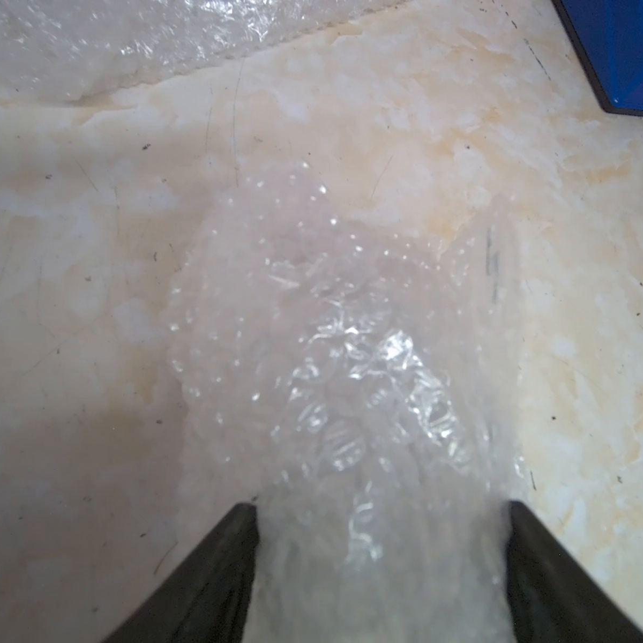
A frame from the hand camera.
Along the line the hand is pointing, how far ahead of the fingertips does the bubble wrap at x=65, y=50 lie in m?

The bubble wrap at x=65, y=50: 0.098 m.

For the bubble wrap at x=65, y=50, what's the left/right correction for the gripper in m?

0.114 m to the left.

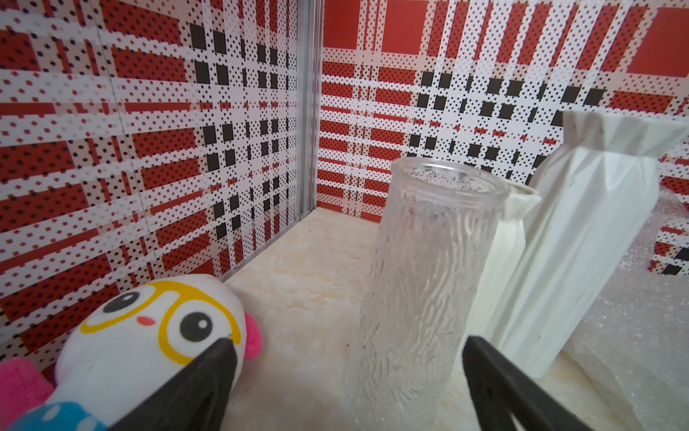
Along the line the hand is pointing, how far ahead of the fingertips does the bubble wrap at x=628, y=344 lie in m?

The bubble wrap: 0.087 m.

For the bubble wrap, what's the left/right correction for the gripper in m?

0.265 m to the right.

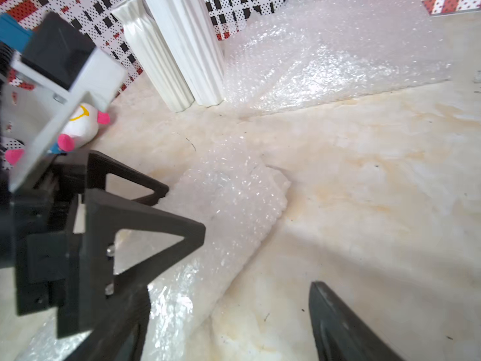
Along the line the hand is pointing, how far ahead of the fingertips does the taller vase at x=177, y=7 lie in m?

The taller vase at x=177, y=7: 0.315 m.

For the taller vase at x=177, y=7, what's the left/right correction for the gripper in m?

0.073 m to the left.

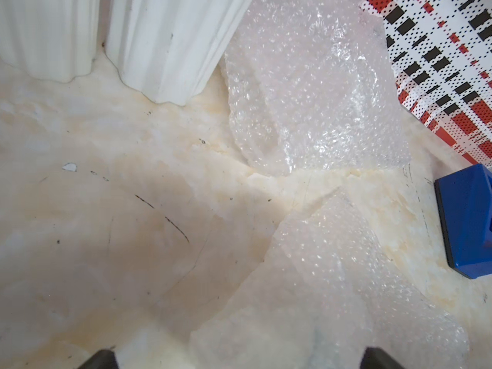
Along the line the hand is pointing, how far ahead of the fingertips does the bubble wrap at x=307, y=71 lie in m?

The bubble wrap at x=307, y=71: 0.184 m.

For the bubble wrap at x=307, y=71, what's the left/right correction for the gripper in m?

0.059 m to the right.

